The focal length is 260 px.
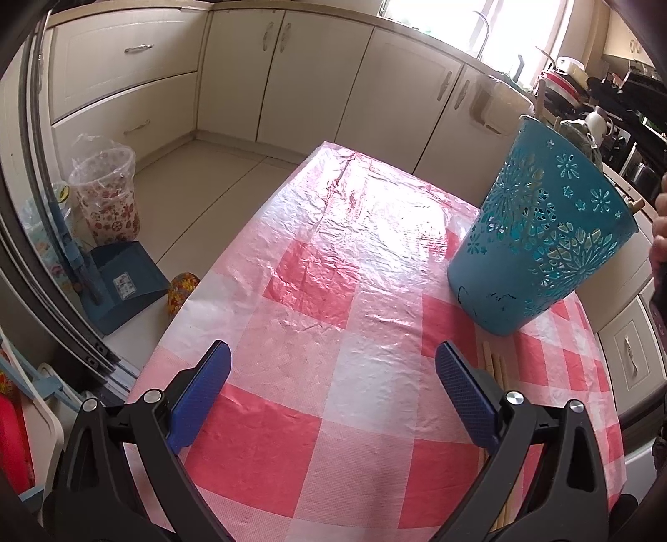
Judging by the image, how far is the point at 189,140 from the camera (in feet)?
3.507

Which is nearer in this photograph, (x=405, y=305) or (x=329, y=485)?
(x=329, y=485)

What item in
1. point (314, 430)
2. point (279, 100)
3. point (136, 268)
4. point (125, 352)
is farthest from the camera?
point (279, 100)

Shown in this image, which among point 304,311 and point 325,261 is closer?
point 304,311

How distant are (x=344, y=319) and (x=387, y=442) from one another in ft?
0.263

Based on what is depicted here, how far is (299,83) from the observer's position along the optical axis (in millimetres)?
855

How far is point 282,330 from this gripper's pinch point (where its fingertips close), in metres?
0.029

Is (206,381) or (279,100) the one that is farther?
(279,100)

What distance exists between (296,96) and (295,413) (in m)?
1.136

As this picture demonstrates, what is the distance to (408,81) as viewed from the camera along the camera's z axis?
0.765 meters

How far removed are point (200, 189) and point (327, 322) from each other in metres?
0.946

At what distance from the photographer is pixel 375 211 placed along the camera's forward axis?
0.819 ft

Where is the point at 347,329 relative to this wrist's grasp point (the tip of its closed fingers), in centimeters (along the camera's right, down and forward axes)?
(1.0, 0.1, 2.4)

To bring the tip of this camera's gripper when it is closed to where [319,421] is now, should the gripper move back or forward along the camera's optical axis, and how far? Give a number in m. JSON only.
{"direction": "back", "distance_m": 0.018}

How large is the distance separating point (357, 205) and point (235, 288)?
14.9cm

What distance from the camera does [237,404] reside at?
105 millimetres

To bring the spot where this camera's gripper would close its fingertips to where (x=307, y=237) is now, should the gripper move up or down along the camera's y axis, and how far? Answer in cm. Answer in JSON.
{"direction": "up", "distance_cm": 6.0}

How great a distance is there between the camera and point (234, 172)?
0.992 m

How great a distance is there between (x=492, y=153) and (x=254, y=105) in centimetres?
107.0

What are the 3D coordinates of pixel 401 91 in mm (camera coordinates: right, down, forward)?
(275, -703, 803)

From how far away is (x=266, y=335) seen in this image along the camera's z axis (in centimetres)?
13.5

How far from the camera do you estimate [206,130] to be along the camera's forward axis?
3.504ft

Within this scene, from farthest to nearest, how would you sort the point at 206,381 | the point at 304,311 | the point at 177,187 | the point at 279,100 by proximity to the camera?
the point at 279,100 > the point at 177,187 > the point at 304,311 > the point at 206,381

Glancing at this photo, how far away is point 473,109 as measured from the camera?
0.750 m

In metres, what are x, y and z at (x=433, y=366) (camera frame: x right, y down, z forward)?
(0.068, 0.064, 0.153)

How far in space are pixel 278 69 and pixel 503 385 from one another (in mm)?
1198

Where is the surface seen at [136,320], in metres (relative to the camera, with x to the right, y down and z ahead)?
(-0.482, 0.123, 0.491)
